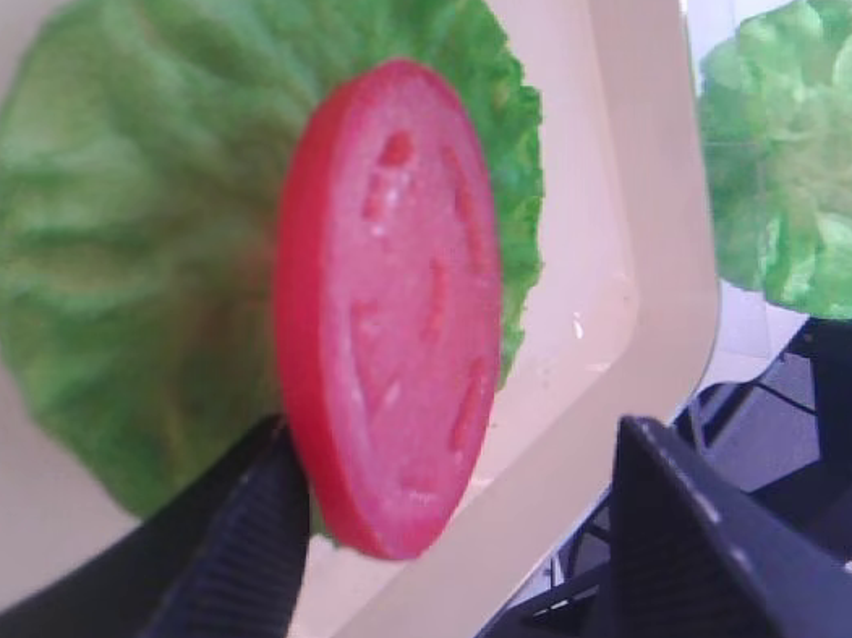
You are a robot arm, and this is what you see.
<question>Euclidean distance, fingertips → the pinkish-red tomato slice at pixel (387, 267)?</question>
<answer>Around 3.1 centimeters.</answer>
